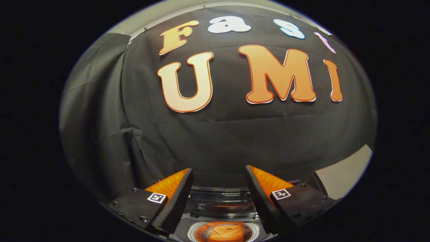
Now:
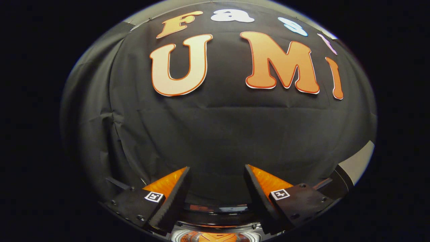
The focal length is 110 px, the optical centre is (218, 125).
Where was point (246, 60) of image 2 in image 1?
[246, 77]
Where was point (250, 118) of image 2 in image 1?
[252, 128]
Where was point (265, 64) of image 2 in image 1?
[263, 79]
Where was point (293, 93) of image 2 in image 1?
[290, 103]
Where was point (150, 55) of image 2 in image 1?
[158, 73]
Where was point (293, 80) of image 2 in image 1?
[290, 91]
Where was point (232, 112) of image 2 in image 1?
[236, 124]
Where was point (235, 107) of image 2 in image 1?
[239, 120]
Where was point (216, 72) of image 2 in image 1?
[221, 91]
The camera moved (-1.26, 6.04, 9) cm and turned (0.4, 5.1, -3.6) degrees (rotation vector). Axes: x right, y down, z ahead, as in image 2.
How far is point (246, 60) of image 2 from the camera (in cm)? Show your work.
Match in image 1: (246, 77)
Lens distortion: too large to triangulate
Depth by eye ≈ 34.1 cm
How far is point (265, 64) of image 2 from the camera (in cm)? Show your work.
Match in image 1: (263, 79)
Lens distortion: too large to triangulate
Depth by eye ≈ 33.3 cm
